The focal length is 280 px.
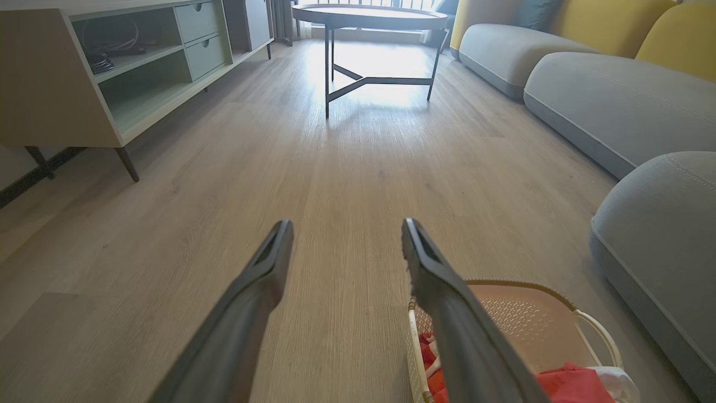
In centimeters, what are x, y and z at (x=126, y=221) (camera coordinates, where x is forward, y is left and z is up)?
(79.9, 67.8, -8.6)

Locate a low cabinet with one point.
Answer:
[84, 84]

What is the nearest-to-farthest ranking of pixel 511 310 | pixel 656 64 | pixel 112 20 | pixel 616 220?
pixel 511 310 < pixel 616 220 < pixel 112 20 < pixel 656 64

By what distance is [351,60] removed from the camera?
2520 mm

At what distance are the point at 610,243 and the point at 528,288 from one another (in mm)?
302

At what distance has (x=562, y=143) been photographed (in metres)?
1.30

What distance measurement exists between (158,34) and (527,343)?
5.202ft

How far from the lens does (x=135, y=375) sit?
0.49 meters

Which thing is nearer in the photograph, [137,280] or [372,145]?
[137,280]

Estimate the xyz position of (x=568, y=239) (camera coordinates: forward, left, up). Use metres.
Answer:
(0.789, -0.627, -0.138)

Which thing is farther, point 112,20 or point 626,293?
point 112,20

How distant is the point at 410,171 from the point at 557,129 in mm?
859

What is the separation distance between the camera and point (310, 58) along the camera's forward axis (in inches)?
98.30

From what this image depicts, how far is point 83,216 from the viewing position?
80.8 centimetres

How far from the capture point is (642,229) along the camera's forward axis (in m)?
0.54

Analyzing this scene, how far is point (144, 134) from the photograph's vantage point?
1.24 metres

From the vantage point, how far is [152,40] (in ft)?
3.61

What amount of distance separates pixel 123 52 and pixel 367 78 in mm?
1133
